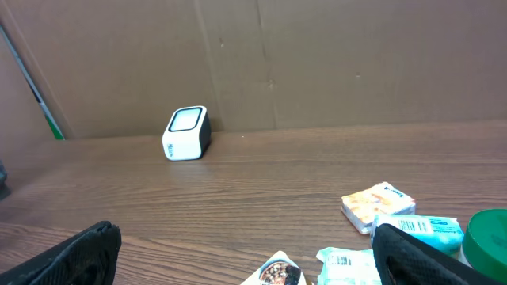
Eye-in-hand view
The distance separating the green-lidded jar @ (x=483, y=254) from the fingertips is eight inches.
